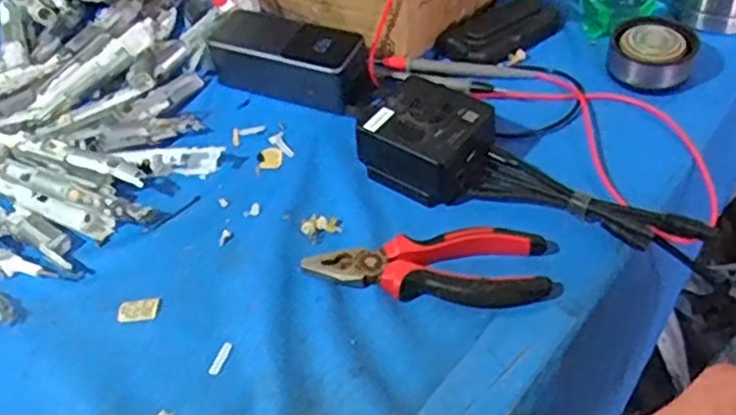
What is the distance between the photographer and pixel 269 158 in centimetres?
56.1

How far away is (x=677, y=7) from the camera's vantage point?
0.645m

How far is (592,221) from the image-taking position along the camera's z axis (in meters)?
0.482

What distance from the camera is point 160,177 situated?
1.817 ft

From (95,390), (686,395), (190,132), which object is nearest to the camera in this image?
(686,395)

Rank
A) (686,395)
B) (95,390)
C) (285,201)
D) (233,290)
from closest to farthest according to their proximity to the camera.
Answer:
1. (686,395)
2. (95,390)
3. (233,290)
4. (285,201)

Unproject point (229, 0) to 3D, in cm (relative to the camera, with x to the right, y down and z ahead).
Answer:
(-12.9, -19.2, 66.0)

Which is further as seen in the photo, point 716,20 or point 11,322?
point 716,20

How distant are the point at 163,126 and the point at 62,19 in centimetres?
22.3

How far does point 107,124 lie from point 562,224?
35.3 cm

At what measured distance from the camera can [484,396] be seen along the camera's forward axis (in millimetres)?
409

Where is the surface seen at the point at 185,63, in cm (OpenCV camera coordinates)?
(-16.3, -12.8, 63.2)

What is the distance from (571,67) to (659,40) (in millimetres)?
71

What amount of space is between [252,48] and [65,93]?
0.528ft

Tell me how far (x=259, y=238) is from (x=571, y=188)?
0.226 meters

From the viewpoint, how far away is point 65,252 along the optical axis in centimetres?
50.6

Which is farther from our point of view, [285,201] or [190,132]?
[190,132]

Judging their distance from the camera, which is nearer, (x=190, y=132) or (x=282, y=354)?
(x=282, y=354)

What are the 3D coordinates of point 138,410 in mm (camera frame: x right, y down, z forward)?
(-135, 120, 417)

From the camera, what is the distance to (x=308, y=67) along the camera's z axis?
22.31 inches

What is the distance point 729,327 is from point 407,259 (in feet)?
2.292

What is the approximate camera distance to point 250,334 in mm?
448

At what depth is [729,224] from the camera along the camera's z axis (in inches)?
37.51
